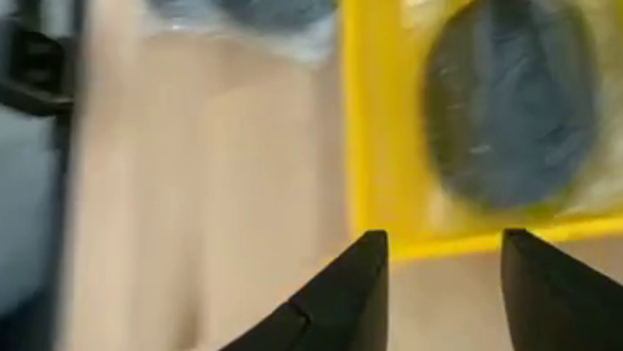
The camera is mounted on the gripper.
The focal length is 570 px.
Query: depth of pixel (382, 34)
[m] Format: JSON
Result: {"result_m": 0.240}
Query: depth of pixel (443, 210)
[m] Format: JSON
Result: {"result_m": 0.232}
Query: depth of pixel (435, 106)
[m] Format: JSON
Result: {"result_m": 0.242}
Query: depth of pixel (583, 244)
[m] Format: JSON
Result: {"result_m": 0.210}
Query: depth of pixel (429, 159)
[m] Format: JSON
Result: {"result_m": 0.239}
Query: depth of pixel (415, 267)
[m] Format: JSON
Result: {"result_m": 0.240}
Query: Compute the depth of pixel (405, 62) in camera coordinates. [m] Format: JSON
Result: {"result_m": 0.252}
